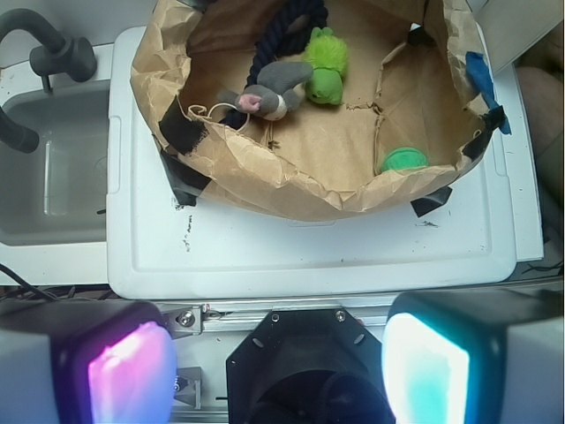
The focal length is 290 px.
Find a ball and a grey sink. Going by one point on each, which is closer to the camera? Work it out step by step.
Ball: at (403, 160), depth ≈ 24.5 cm
Grey sink: at (52, 167), depth ≈ 37.9 cm
Compare the depths: 24.5 < 37.9
Closer to the camera: ball
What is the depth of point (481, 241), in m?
0.281
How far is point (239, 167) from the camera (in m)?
0.172
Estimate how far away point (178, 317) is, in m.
0.277
